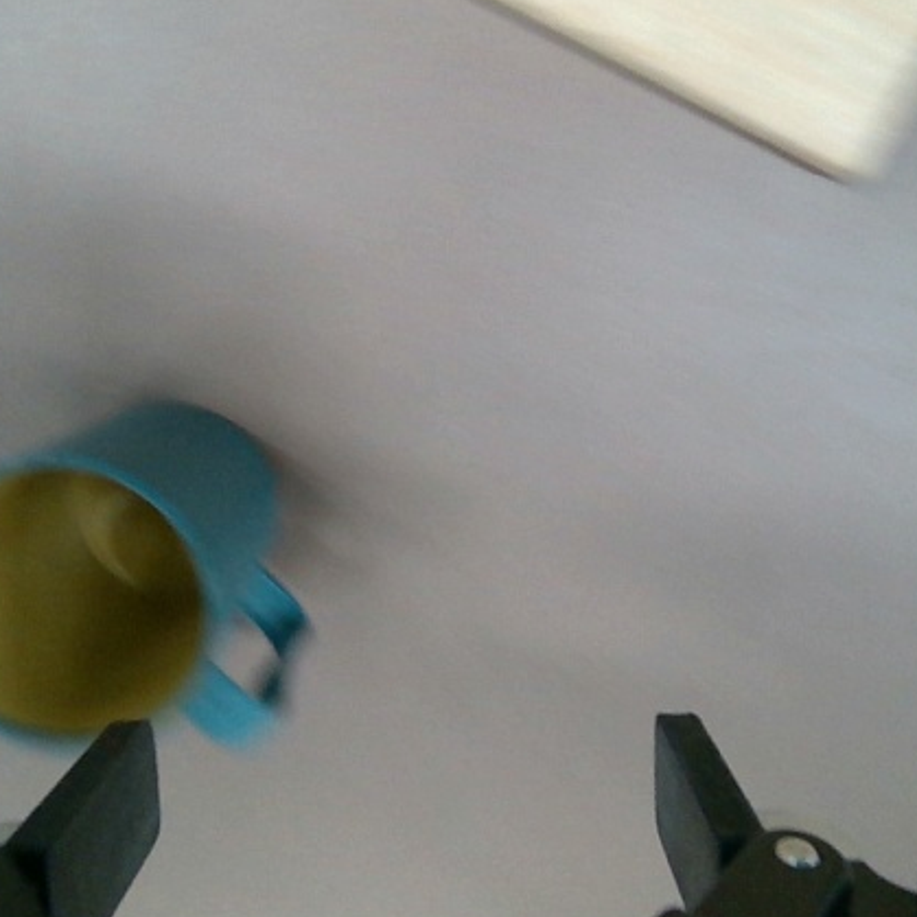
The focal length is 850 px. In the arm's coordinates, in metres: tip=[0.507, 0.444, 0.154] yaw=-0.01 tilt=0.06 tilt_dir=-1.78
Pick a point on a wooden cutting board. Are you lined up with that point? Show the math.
Wooden cutting board: at (804, 16)
Going straight down, the gripper lands at: (434, 514)
Offset right in the picture ≈ 0.120 m
Offset up in the picture ≈ 0.166 m
Picture right, in the arm's axes = (cos(yaw), sin(yaw)) = (cos(-0.01), sin(-0.01)) = (1.000, -0.010)
Picture up, in the arm's axes = (-sin(yaw), cos(yaw)) = (0.010, 1.000)
Move = offset right · picture right + offset up · picture up = 0.120 · (1.000, -0.010) + 0.166 · (0.010, 1.000) = (0.122, 0.165) m
Target = tip + move = (0.507, 0.444) + (0.122, 0.165) = (0.629, 0.609) m
Distance to move = √(0.122² + 0.165²) = 0.205 m
Lined up (within 0.02 m)? 0.205 ≥ 0.02, so no
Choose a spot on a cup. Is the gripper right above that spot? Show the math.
Cup: at (79, 572)
Going straight down, the gripper lands at: (434, 514)
Offset right in the picture ≈ -0.122 m
Offset up in the picture ≈ -0.012 m
Picture right, in the arm's axes = (cos(yaw), sin(yaw)) = (cos(-0.01), sin(-0.01)) = (1.000, -0.010)
Picture up, in the arm's axes = (-sin(yaw), cos(yaw)) = (0.010, 1.000)
Move = offset right · picture right + offset up · picture up = -0.122 · (1.000, -0.010) + (-0.012) · (0.010, 1.000) = (-0.122, -0.011) m
Target = tip + move = (0.507, 0.444) + (-0.122, -0.011) = (0.385, 0.433) m
Distance to move = √((-0.122)² + (-0.011)²) = 0.122 m
Lined up (within 0.02 m)? 0.122 ≥ 0.02, so no
